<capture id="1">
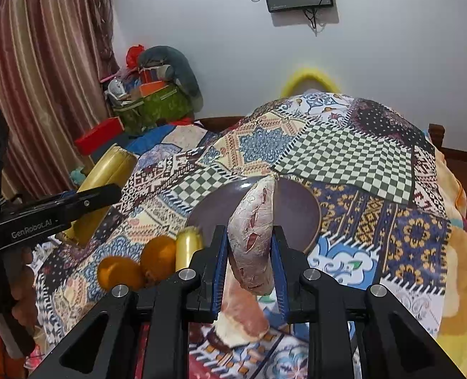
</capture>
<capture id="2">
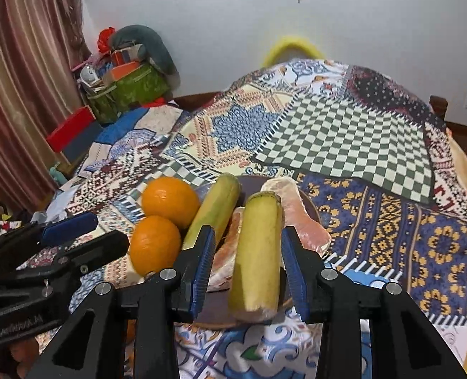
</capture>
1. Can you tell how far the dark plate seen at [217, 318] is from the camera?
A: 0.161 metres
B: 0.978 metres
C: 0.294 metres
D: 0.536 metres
A
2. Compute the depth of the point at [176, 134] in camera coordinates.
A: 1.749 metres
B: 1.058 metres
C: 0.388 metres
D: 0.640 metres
C
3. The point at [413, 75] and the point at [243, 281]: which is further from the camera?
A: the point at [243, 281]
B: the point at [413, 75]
B
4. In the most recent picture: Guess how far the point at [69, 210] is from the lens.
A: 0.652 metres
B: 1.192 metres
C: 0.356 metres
C
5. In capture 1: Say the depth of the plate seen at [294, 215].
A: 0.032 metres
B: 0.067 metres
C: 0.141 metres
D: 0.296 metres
D
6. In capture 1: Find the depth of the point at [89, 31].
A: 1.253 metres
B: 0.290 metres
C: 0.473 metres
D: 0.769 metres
A
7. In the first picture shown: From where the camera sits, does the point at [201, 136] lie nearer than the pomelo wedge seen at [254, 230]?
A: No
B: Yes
A
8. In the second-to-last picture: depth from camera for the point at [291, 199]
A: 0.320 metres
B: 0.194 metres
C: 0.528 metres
A
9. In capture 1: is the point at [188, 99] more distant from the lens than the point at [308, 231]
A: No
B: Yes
B
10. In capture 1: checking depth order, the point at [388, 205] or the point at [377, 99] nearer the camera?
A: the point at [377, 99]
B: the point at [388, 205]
B
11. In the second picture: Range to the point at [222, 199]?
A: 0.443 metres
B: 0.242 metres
B
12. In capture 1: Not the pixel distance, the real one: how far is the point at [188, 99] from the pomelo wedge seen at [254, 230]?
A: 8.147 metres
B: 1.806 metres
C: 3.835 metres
B
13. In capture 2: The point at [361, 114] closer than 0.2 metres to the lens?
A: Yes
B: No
B
